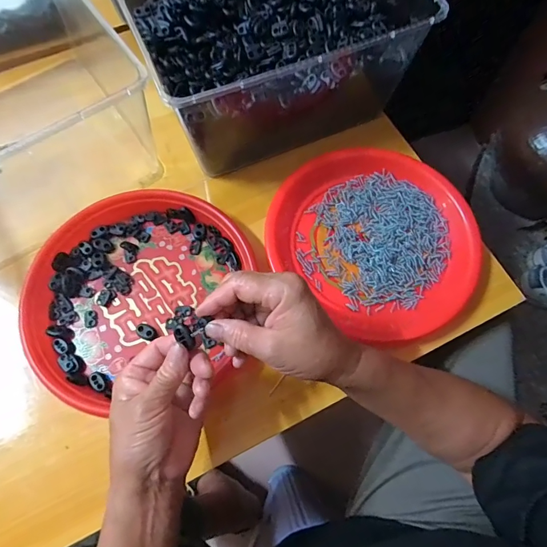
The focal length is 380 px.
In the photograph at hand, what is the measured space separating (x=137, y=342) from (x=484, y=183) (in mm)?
936

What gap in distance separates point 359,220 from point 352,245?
34 mm

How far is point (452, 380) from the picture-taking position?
0.339 metres

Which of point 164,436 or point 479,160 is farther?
point 479,160

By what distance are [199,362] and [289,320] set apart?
0.252 ft

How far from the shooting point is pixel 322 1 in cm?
43.7

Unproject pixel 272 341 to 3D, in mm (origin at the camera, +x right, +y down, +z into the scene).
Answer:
(-1, 48, 268)

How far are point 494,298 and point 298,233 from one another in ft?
0.751

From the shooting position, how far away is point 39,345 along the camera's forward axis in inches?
14.86

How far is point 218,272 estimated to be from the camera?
0.423m

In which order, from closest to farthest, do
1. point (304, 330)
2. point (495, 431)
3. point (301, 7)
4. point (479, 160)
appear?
point (304, 330)
point (495, 431)
point (301, 7)
point (479, 160)

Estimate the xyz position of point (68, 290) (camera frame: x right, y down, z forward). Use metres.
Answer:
(-0.220, 0.019, 0.409)

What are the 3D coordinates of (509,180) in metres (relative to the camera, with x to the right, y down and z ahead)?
(0.575, -0.226, 0.929)

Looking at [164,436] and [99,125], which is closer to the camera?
[164,436]

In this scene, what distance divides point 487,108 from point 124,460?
3.258ft

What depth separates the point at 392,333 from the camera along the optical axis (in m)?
0.399

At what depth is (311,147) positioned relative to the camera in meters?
0.497

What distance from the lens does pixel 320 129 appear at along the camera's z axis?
48.2 cm

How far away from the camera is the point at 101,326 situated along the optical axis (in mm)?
400

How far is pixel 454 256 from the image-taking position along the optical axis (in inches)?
16.89

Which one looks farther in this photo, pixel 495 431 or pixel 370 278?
pixel 370 278

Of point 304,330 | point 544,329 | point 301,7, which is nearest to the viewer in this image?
point 304,330

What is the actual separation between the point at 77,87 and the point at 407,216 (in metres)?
0.472
